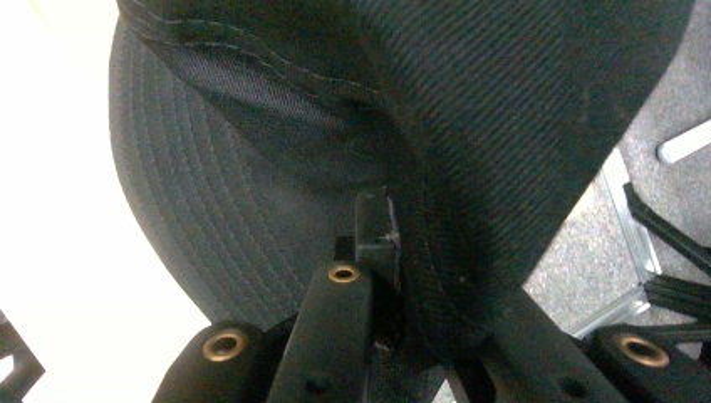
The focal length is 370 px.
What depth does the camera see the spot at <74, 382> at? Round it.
Approximately 35 cm.
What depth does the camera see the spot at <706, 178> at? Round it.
Approximately 132 cm.
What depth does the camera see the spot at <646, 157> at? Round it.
Approximately 126 cm.
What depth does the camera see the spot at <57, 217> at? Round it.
Approximately 34 cm.
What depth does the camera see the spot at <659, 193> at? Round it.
Approximately 128 cm.
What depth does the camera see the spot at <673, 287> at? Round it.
Approximately 127 cm.
